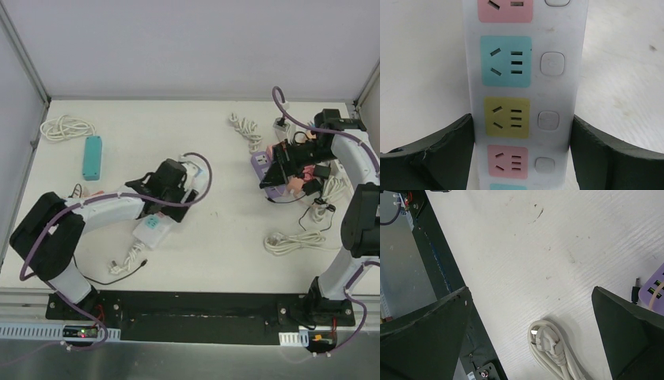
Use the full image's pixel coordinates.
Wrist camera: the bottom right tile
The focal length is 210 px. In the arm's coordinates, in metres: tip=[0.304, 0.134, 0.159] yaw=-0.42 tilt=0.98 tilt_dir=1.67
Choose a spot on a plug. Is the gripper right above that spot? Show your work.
Plug: pixel (553, 346)
Going straight down, the gripper lands at: (599, 273)
Error right in the image ≈ -0.048 m
Error up in the image ≈ -0.098 m
Image right, in the arm's axes = (cos(yaw), sin(yaw)) = (cos(-0.42), sin(-0.42)) = (0.913, -0.408)
Image up, in the arm's axes = (-sin(yaw), cos(yaw)) = (0.408, 0.913)
Move = error right · image right + error up · image up = -0.048 · (0.913, -0.408) + (-0.098) · (0.408, 0.913) = (-0.084, -0.070) m
Goal = tip + move = (0.304, 0.134) + (-0.084, -0.070) = (0.220, 0.064) m
Distance to move = √((-0.084)² + (-0.070)²) = 0.109 m
Lined up (within 0.02 m)? 0.109 ≥ 0.02, so no
